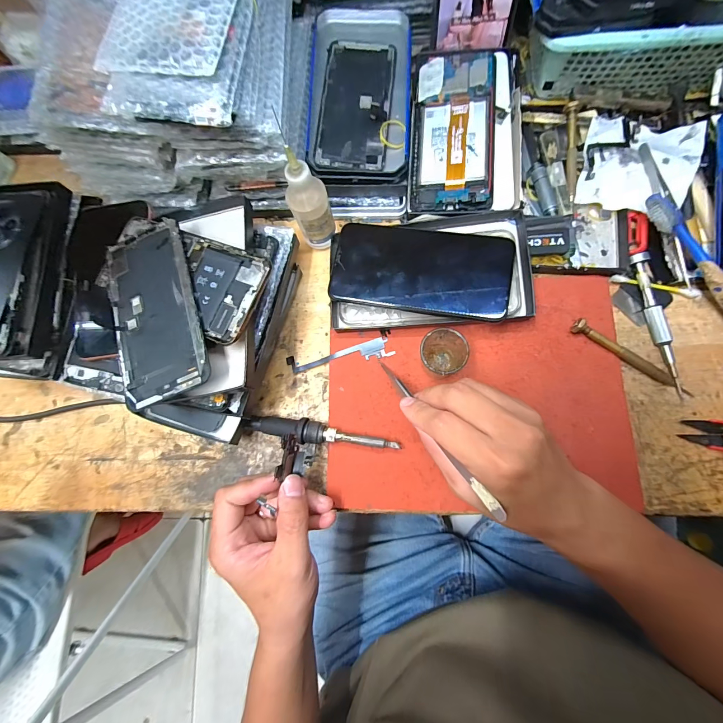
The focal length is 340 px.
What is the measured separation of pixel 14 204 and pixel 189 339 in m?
0.232

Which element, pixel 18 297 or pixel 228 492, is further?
pixel 18 297

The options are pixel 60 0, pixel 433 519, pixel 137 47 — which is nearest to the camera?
pixel 137 47

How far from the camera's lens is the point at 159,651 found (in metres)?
0.909

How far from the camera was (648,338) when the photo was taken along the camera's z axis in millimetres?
297

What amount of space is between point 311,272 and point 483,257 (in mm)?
164

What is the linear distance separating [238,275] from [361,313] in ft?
0.367

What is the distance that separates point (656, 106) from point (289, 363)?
417 mm

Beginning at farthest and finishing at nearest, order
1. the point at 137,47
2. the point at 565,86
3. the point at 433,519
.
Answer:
the point at 433,519, the point at 565,86, the point at 137,47

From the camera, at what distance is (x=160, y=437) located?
0.322 metres

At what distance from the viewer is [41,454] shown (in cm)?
32.5

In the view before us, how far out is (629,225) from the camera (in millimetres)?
311

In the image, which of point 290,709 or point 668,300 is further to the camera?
point 668,300

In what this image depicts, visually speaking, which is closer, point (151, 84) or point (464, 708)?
point (151, 84)

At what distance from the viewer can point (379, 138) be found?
0.321 metres

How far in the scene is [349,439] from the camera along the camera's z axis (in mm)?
292

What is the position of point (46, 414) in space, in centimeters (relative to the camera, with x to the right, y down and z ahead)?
(-31.0, 5.2, 33.3)

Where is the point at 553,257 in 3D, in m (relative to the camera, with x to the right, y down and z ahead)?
(0.175, -0.095, 0.309)

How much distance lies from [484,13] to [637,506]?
44.8cm

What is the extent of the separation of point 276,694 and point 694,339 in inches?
17.67

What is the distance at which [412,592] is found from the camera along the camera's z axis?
0.412 meters

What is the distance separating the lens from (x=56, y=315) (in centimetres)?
31.9

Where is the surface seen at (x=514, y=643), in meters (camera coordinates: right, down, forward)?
(0.136, 0.251, 0.300)
